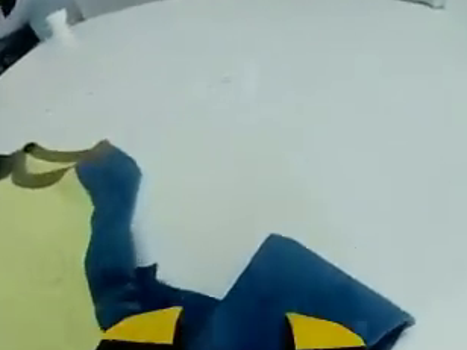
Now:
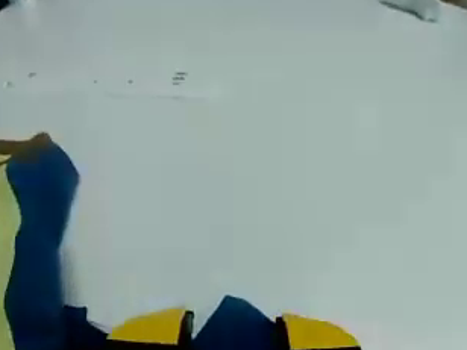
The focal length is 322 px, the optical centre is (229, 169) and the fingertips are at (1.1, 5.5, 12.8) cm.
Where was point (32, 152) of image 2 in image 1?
[96, 156]
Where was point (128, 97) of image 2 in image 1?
[177, 104]
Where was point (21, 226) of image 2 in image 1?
[95, 215]
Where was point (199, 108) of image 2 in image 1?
[242, 107]
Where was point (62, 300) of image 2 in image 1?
[137, 267]
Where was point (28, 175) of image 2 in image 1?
[96, 173]
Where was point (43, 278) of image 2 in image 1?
[119, 256]
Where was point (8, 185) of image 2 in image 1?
[79, 184]
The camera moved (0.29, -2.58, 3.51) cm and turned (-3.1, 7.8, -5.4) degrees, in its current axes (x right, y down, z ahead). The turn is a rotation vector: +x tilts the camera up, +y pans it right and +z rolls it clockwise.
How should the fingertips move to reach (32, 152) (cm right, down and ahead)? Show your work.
Same point in image 1: (96, 156)
Lens distortion: noticeable, but triangulation still works here
Without the rotation = (96, 156) rotated by (3.1, -7.8, 5.4) degrees = (43, 121)
Parallax in y = 121 − 152 = -31 px
Pixels from centre = 121 − 169 = -48 px
Depth = (focal length × move down − pixels from centre × move ahead) / parallax = (322 × (-2.58) − (-48) × 3.51) / (-31) = (-830.76 − (-168.48)) / (-31) = -662.28 / (-31) = 21.4 cm
Right of the camera ≈ -15.1 cm
Down from the camera ≈ -1.3 cm
From the fingertips = (right, down, depth) − fingertips = (-15.1, -1.3, 21.4) − (1.1, 5.5, 12.8) = (-16.2, -6.8, 8.6) cm
Would the fingertips close on that exact spot? no
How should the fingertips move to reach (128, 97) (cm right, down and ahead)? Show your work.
Same point in image 1: (177, 104)
Lens distortion: too large to triangulate
Estimated depth ≈ 28.1 cm
Right of the camera ≈ -9.3 cm
Down from the camera ≈ -6.6 cm
From the fingertips = (right, down, depth) − fingertips = (-9.3, -6.6, 28.1) − (1.1, 5.5, 12.8) = (-10.4, -12.1, 15.3) cm
Would the fingertips close on that exact spot? no
